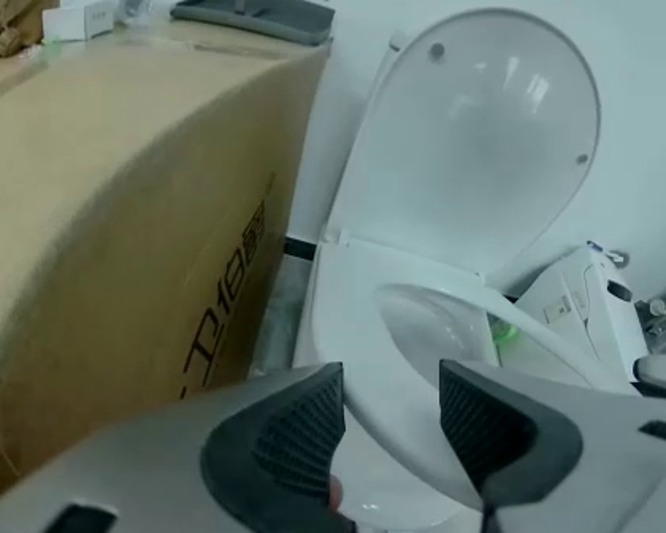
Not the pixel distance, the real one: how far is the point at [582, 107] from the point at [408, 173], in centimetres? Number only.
27.0
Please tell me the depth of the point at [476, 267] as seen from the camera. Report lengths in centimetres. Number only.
41.1
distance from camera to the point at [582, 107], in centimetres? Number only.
16.7
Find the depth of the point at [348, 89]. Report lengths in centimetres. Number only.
42.1
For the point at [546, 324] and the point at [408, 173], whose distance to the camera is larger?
point at [546, 324]
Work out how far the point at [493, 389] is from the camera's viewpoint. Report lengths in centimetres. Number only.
5.9
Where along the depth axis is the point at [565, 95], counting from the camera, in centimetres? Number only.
16.7
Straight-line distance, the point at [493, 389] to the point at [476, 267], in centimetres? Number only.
42.1
